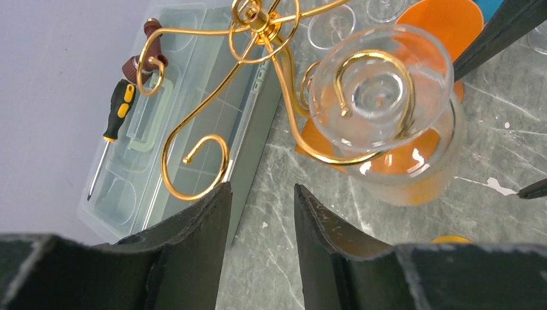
Operator: When adding a border on one side to centre the screwdriver at 122,99, which side gets the border, left or right?
Robot: Left
Operator: For someone behind the camera facing the same way, is the screwdriver at 122,99 on their left-hand side?
Robot: Yes
